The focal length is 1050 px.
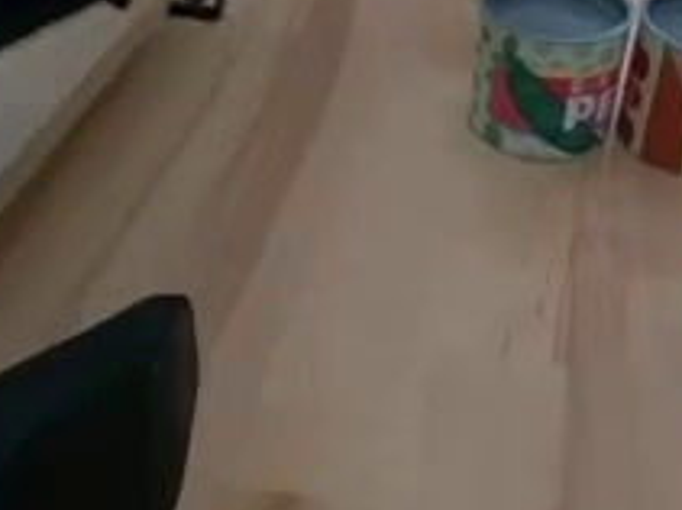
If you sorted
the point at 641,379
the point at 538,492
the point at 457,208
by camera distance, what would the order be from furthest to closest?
the point at 457,208, the point at 641,379, the point at 538,492

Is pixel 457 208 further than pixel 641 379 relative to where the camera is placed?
Yes

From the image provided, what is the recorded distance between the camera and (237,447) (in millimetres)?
319

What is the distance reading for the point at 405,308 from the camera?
1.193ft

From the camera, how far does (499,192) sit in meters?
0.414

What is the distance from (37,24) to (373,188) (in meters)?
0.158

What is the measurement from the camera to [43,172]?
0.417 meters

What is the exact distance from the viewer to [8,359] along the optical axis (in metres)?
0.344

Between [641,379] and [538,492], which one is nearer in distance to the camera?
[538,492]

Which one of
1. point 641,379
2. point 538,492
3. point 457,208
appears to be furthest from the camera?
point 457,208

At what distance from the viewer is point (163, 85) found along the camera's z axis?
466 mm

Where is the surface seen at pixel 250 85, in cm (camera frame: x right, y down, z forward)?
(-3.9, -7.6, 46.8)

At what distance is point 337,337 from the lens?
0.353m

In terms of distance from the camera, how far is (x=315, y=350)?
13.74 inches

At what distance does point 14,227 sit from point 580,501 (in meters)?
0.221

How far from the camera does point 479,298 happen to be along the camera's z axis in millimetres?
367

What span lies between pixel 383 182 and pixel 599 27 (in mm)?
109

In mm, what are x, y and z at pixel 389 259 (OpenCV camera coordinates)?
(19, 1, 383)

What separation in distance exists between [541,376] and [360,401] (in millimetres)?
60

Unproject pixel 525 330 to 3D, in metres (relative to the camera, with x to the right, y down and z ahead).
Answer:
(0.064, 0.026, 0.356)

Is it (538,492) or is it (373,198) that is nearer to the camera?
(538,492)

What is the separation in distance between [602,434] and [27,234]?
0.213 meters

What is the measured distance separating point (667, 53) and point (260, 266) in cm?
17.7
